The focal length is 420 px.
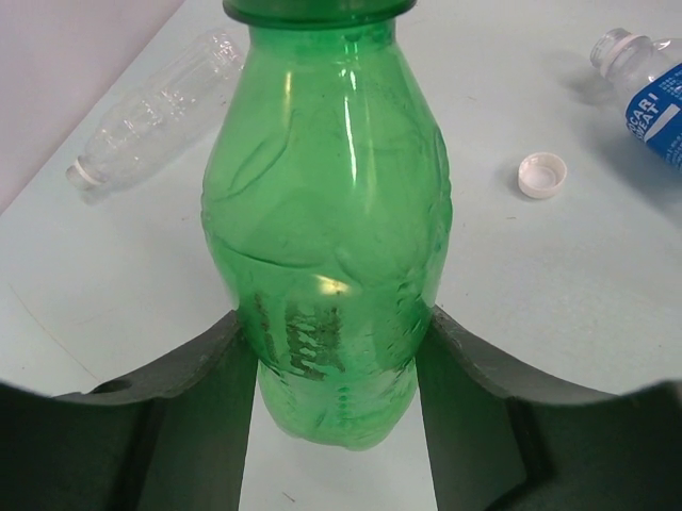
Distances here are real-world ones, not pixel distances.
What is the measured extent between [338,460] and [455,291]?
0.138 m

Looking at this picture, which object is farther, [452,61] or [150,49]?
[150,49]

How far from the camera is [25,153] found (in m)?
0.470

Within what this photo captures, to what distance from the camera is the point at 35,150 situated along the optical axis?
47.7cm

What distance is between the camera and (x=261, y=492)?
0.279m

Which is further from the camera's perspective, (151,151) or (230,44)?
(151,151)

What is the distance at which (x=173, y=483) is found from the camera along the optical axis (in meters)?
0.070

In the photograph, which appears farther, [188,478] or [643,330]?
[643,330]

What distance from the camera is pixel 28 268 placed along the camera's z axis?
0.429m

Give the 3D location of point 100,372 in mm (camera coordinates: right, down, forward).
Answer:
(-210, 98, 355)

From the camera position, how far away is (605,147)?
29.8cm

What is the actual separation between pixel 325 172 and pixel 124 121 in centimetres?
38.8

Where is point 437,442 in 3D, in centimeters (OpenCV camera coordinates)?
(2.5, 4.9, 11.1)

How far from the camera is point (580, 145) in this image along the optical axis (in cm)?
30.4

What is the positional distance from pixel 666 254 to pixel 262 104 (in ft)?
0.943

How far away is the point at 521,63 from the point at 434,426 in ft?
1.100

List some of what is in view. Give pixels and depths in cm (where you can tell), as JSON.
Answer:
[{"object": "clear unlabelled bottle", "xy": [161, 101]}, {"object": "translucent green bottle", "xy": [330, 212], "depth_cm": 8.1}, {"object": "blue-labelled bottle", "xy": [652, 89], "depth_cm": 25.3}]

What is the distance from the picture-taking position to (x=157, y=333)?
1.156 ft
